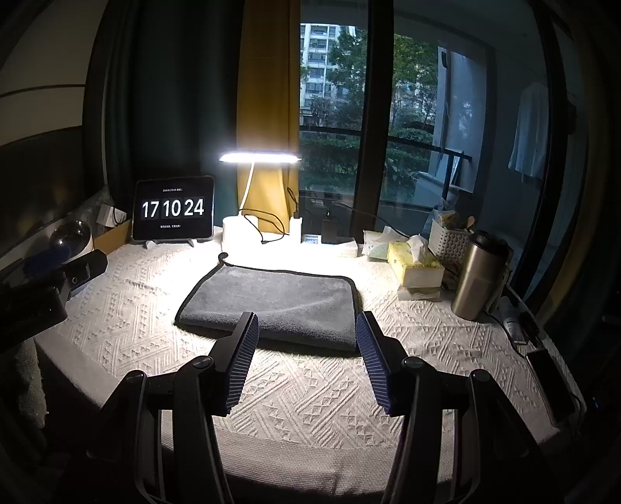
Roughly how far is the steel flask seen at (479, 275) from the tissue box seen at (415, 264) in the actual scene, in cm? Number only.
13.2
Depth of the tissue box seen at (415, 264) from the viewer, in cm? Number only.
43.3
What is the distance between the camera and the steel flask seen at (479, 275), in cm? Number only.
34.5
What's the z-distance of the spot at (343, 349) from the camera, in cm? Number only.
32.9
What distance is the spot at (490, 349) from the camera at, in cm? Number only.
30.8
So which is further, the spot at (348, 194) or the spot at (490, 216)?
spot at (490, 216)
